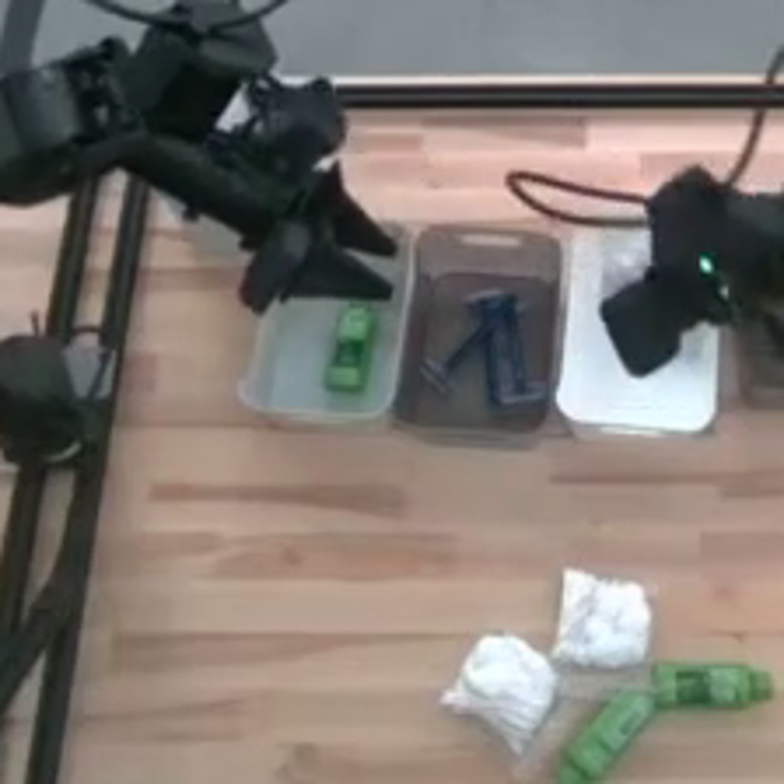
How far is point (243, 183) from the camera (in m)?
0.727
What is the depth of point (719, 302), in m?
0.811
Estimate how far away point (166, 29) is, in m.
0.649
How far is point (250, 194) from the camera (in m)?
0.729
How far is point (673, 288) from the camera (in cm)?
83.5
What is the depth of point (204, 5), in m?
0.680
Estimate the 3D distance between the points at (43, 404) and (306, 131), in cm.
37.3
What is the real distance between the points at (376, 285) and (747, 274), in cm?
24.8
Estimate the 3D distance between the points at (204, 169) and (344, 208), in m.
0.117
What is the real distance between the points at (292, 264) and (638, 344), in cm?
25.9
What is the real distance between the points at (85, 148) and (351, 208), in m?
0.200
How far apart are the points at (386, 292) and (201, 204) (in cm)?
13.6
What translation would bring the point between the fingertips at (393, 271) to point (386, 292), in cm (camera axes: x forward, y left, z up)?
-3.0, 0.1, -1.4
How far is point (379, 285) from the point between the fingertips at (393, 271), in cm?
3.7
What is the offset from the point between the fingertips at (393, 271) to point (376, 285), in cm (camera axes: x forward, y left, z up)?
-3.6, 0.7, -0.9
